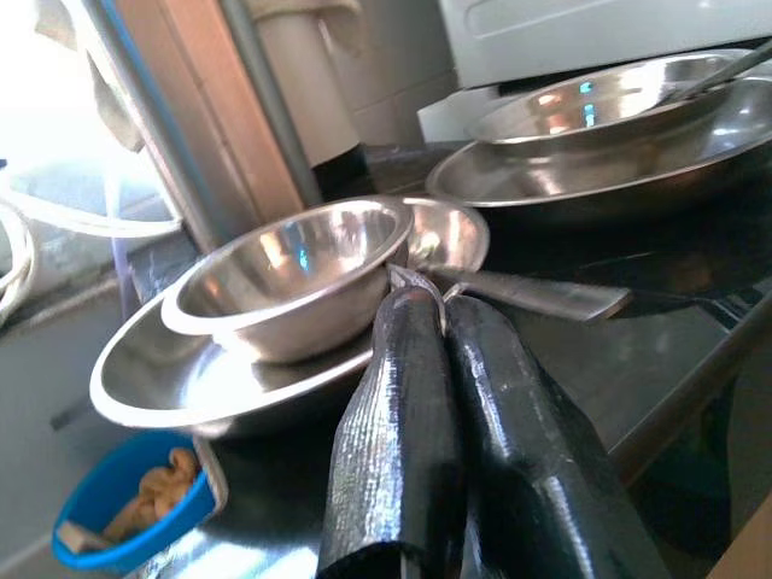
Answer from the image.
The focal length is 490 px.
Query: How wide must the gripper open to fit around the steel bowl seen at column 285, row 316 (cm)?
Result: 9.3
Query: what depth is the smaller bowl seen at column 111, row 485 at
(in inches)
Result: 20.5
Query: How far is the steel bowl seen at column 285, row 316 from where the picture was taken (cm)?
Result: 17.5
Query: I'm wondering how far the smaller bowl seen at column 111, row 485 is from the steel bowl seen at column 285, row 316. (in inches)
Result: 18.9
